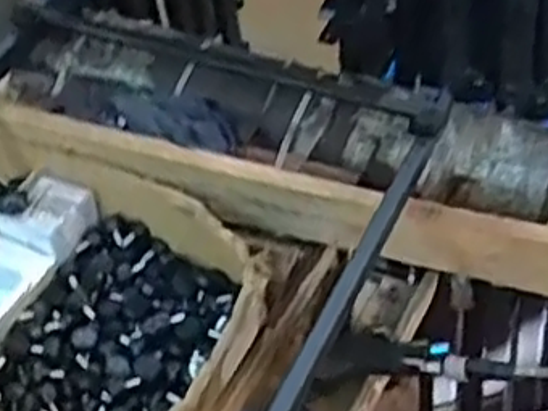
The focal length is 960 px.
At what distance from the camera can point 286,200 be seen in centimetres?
102.5

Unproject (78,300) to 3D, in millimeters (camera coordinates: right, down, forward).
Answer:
(-209, 102, 1015)

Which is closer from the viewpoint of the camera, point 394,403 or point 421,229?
point 421,229

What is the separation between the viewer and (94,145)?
1058 millimetres

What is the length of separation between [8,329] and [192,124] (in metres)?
0.298

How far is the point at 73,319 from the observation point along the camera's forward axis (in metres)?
0.997

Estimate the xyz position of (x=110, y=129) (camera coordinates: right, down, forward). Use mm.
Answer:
(-181, -84, 1057)

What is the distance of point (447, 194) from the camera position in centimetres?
102.9

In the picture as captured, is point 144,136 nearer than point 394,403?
Yes

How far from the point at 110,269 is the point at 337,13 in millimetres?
380

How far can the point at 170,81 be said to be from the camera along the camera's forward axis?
111.8 centimetres

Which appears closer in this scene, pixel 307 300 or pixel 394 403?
pixel 307 300

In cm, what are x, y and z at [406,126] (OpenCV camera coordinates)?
(13.3, -8.0, 99.3)

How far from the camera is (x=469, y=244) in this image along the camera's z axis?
3.218 ft

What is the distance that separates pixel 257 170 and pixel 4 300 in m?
0.309

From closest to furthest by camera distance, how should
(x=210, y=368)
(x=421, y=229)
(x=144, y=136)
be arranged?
(x=210, y=368) → (x=421, y=229) → (x=144, y=136)

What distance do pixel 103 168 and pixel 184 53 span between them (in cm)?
15.7

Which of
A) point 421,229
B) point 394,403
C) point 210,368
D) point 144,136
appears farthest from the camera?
point 394,403

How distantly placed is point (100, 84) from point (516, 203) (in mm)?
499

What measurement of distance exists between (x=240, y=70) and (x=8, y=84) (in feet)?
1.137

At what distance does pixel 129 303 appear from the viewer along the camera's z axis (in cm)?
101.5

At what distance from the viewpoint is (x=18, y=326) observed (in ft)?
3.247

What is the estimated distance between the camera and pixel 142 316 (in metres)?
1.000
